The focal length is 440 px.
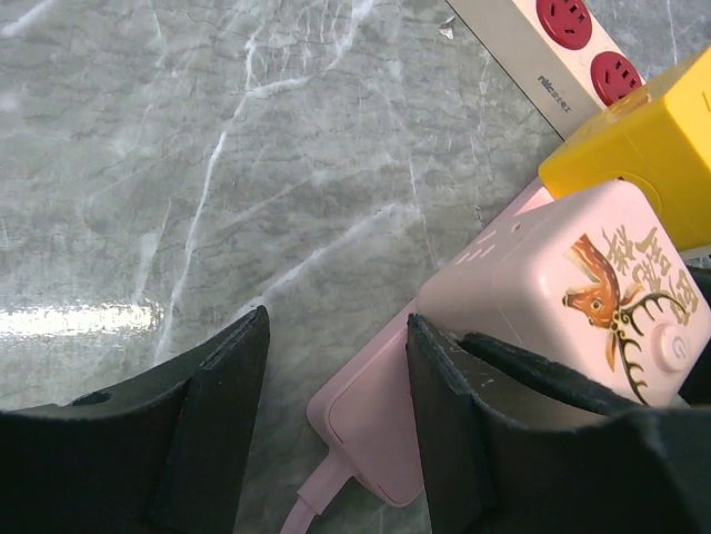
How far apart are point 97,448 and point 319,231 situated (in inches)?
5.28

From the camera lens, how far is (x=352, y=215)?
0.187 m

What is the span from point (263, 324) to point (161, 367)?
5.3cm

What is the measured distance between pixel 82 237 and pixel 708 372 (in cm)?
21.5

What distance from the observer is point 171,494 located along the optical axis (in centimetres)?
7.3

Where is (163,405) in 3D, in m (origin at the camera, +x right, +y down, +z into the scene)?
(-0.031, 0.022, 0.071)

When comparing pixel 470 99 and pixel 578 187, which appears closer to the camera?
pixel 578 187

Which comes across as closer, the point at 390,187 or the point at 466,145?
the point at 390,187

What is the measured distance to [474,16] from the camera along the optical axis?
235 millimetres

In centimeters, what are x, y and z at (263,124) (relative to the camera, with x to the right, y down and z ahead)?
(-3.7, -6.0, 18.0)

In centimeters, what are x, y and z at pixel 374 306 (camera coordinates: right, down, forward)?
(0.9, 1.5, 18.1)

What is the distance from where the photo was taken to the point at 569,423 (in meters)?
0.064

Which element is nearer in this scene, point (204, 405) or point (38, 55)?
point (204, 405)

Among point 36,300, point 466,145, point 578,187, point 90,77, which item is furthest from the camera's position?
point 466,145

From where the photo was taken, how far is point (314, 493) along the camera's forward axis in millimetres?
153

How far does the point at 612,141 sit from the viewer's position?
165 mm

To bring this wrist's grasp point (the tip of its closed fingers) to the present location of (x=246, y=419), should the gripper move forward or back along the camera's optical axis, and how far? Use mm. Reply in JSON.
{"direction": "back", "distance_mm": 28}

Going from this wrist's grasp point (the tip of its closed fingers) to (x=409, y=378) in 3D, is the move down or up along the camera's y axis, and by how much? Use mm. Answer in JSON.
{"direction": "down", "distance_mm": 21}

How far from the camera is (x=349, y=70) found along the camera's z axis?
203mm

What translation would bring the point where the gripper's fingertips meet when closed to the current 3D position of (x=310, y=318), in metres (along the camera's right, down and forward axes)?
(-0.011, 0.001, 0.020)

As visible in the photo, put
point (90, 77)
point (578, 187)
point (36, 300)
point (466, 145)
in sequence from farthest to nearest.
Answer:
point (466, 145)
point (578, 187)
point (90, 77)
point (36, 300)

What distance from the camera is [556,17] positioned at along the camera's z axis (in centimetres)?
22.2

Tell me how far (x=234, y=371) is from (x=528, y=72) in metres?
0.224

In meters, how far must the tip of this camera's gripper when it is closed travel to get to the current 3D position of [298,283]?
0.030

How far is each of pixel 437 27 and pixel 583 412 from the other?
222 mm

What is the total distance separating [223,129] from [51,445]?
0.487ft

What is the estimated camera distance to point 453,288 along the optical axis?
14.1cm
